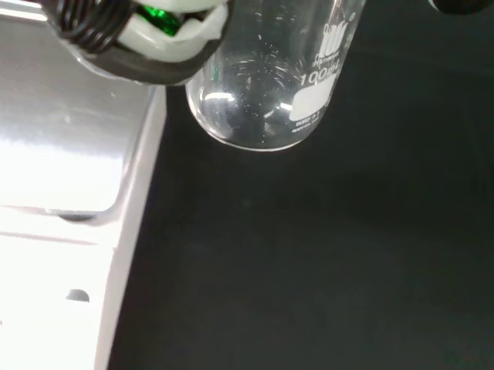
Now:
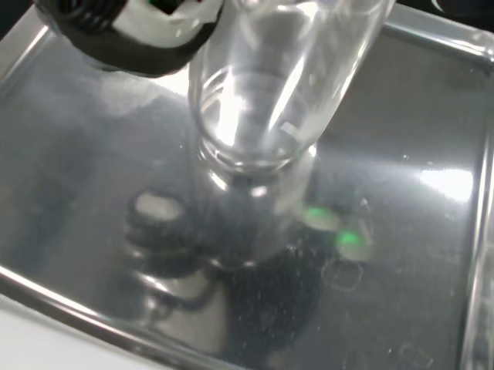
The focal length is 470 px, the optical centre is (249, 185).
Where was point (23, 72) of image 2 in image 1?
out of view
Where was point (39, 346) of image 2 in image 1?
out of view
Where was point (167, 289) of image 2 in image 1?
out of view
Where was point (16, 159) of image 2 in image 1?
out of view
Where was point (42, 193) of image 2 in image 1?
out of view
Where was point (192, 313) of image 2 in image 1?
out of view
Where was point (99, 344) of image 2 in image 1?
out of view
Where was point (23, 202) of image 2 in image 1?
out of view
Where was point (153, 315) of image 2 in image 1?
out of view
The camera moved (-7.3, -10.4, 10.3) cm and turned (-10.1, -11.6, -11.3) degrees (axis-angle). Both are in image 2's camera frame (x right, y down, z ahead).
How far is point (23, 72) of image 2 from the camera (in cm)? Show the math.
Match in image 1: out of view, so can't triangulate
Estimated depth: about 17.6 cm
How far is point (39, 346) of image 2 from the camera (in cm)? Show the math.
Match in image 1: out of view, so can't triangulate
Estimated depth: about 14.0 cm
